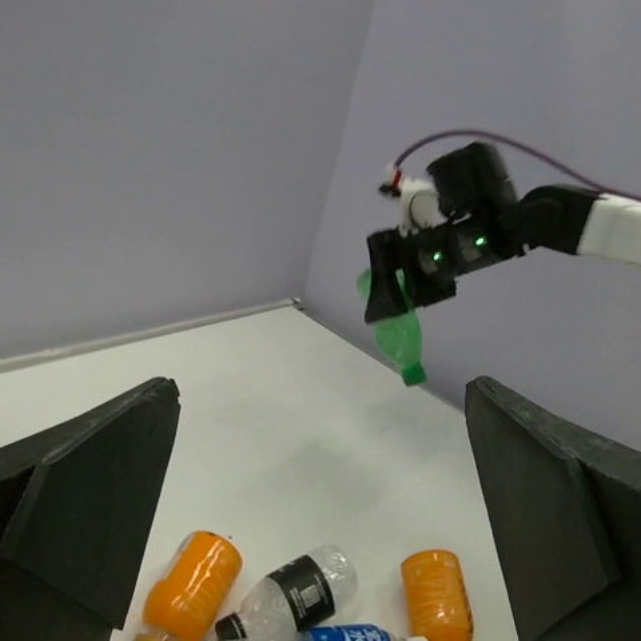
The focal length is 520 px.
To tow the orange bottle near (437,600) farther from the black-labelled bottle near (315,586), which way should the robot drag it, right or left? right
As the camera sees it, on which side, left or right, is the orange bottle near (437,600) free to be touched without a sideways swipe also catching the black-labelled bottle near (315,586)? right
